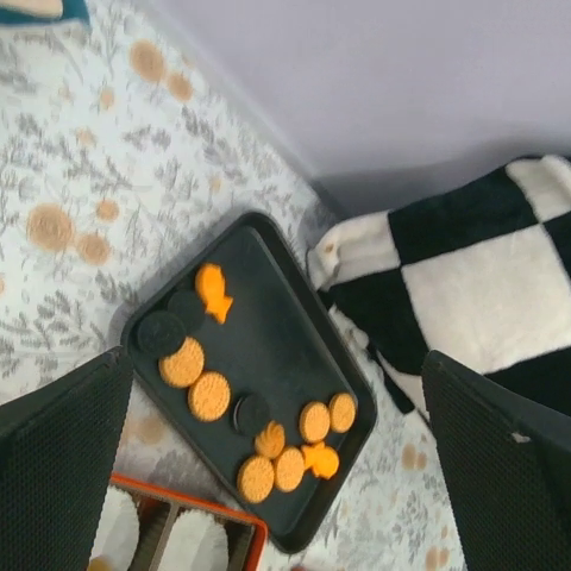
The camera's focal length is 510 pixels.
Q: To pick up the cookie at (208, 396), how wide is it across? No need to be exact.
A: About 5 cm
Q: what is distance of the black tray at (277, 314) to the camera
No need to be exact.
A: About 61 cm
